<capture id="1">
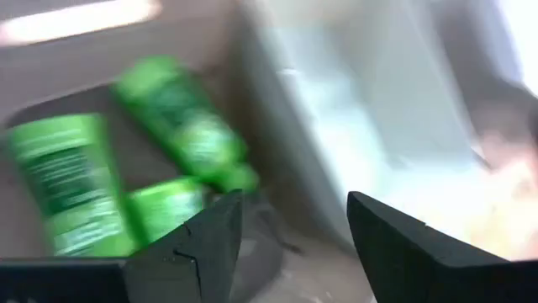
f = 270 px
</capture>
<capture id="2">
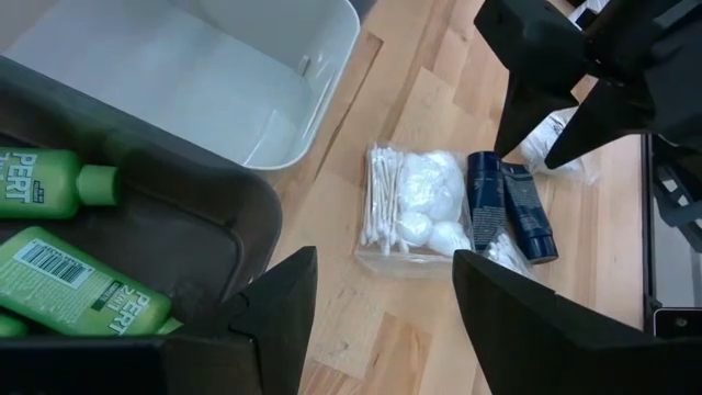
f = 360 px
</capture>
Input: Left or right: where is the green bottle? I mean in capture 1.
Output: left
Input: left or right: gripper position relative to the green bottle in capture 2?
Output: right
